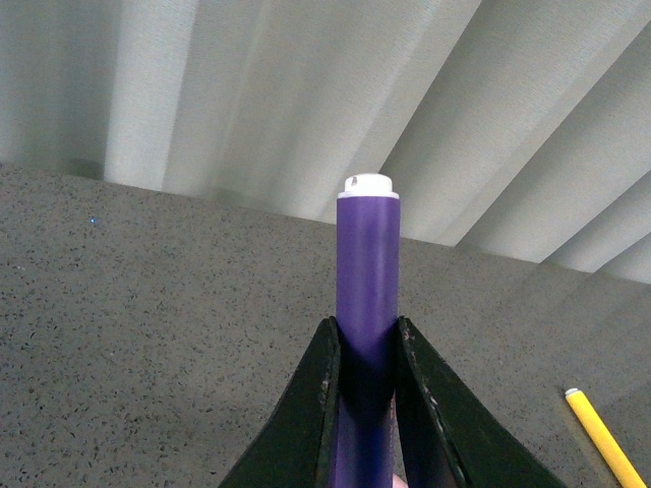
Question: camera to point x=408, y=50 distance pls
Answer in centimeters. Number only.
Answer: 29.8

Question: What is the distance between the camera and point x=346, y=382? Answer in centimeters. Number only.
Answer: 9.1

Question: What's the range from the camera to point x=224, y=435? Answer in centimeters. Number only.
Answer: 23.4

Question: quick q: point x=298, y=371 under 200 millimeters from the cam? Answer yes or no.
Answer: yes

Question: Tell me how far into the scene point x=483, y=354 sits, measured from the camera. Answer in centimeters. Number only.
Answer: 39.2

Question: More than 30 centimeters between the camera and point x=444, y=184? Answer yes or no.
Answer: yes

